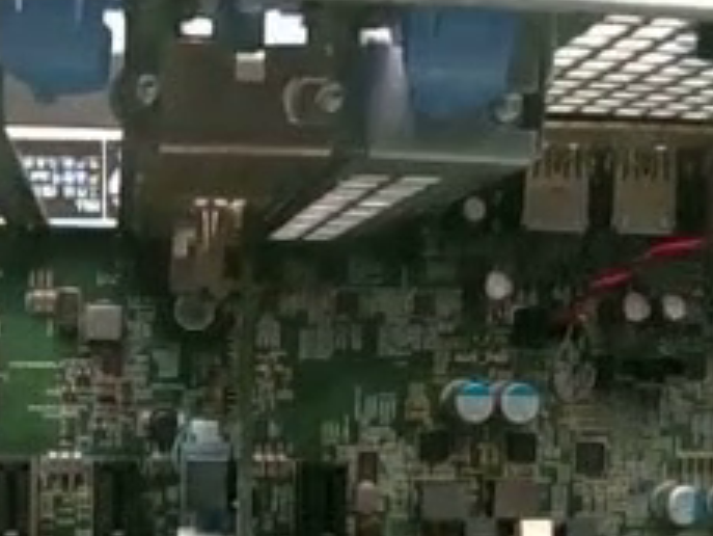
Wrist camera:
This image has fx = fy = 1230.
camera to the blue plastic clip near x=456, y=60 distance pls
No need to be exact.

approx. 5in

